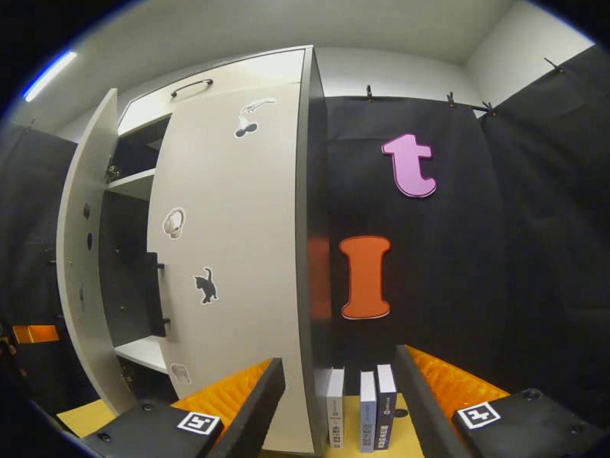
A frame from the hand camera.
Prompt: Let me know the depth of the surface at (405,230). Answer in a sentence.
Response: I'd estimate 807 millimetres.

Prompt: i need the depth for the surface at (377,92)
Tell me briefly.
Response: About 1024 millimetres.

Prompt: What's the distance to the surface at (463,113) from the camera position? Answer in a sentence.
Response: It's 855 millimetres away.

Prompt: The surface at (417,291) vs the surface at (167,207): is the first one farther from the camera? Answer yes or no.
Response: yes

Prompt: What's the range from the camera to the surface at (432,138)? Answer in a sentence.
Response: The surface at (432,138) sits about 856 millimetres away.

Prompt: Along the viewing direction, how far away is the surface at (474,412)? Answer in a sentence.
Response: I'd say 48 millimetres.

